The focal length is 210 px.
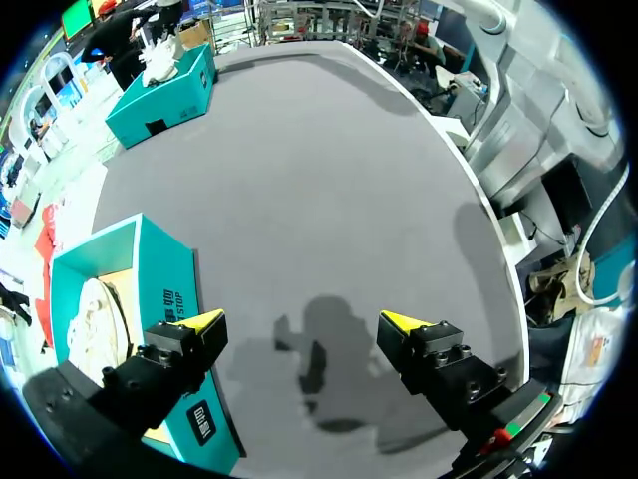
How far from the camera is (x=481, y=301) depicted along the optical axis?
293mm

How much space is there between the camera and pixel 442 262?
0.32 m

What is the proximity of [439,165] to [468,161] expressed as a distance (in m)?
0.45

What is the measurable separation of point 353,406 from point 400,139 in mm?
540

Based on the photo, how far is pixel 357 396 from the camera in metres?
0.24

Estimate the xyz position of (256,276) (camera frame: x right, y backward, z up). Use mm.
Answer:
(-84, -305, -56)

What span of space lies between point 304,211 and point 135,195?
1.332 feet

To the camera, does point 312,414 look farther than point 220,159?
No

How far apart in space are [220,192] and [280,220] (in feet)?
0.43

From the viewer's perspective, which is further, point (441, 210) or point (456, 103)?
point (456, 103)

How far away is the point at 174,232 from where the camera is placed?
12.84 inches

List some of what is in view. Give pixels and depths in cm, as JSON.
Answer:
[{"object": "desk", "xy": [329, 180], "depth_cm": 37.1}]

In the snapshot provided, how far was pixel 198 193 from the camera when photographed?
35.6 cm

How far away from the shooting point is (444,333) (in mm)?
67

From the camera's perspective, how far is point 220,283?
0.30m

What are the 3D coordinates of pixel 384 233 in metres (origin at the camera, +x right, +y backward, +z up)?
(0.118, -0.337, 0.010)

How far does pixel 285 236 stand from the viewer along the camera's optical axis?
330mm

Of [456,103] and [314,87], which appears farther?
[456,103]
